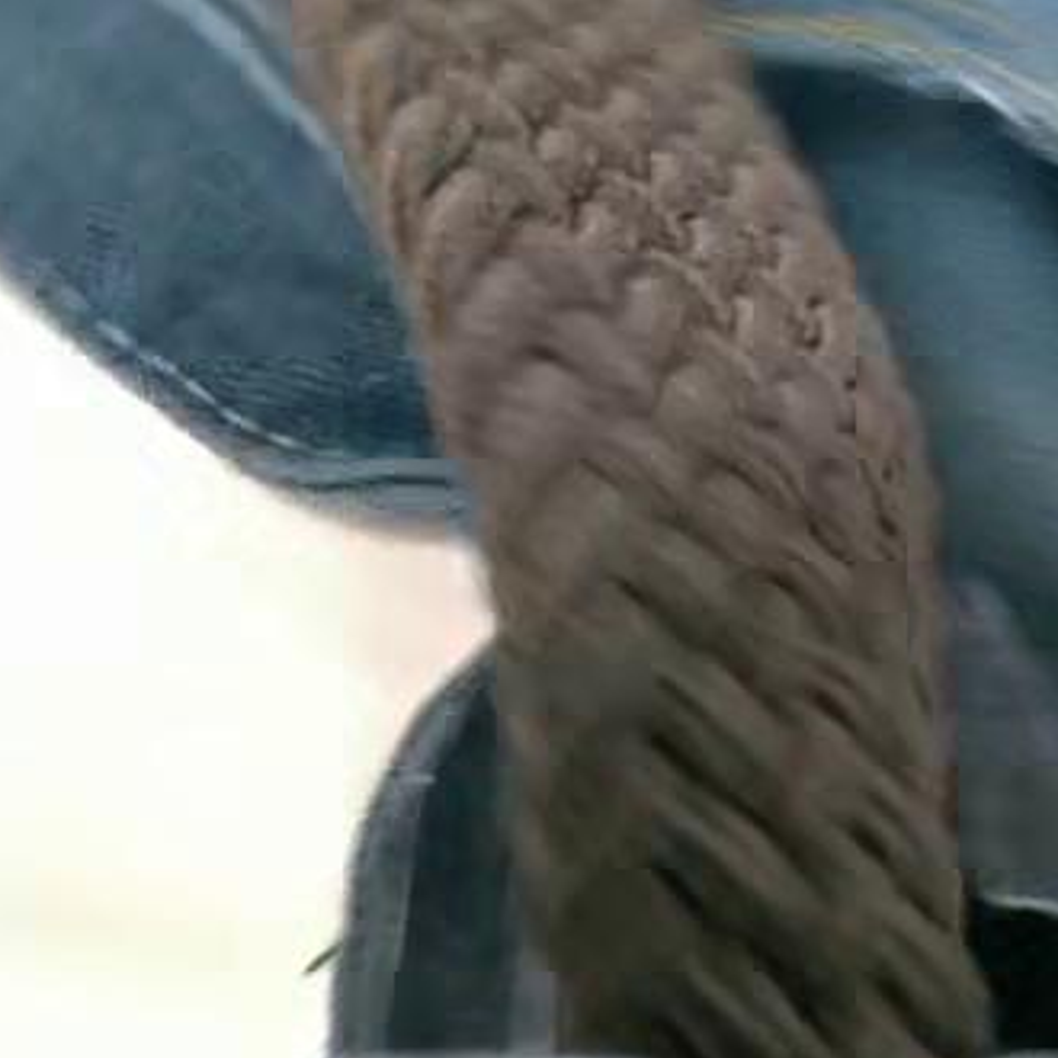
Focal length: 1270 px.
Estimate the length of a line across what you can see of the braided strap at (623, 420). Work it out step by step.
Actual size ≈ 2.9 cm
Edge pixels: (467, 469), (880, 340)
Size in the image = √((880 − 467)² + (469 − 340)²) = 433 px
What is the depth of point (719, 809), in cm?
7.1
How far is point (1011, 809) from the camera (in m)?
0.073
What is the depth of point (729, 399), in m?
0.077
